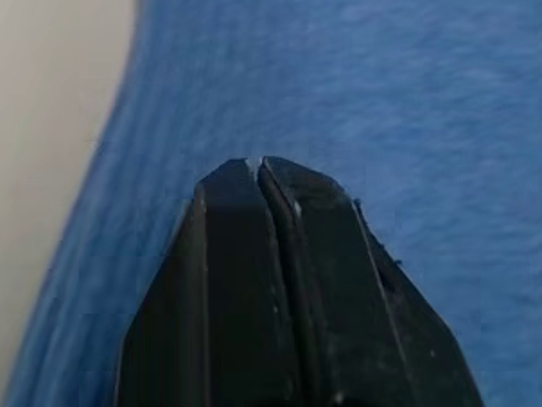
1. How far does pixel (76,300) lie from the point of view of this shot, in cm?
9.6 cm
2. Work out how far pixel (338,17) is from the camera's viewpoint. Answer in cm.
12.3 cm
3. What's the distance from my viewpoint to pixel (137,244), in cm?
9.8 cm
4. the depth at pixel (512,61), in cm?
12.8 cm
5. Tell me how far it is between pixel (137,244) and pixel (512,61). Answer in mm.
75 mm
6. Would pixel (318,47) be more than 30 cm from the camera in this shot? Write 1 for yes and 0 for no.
0
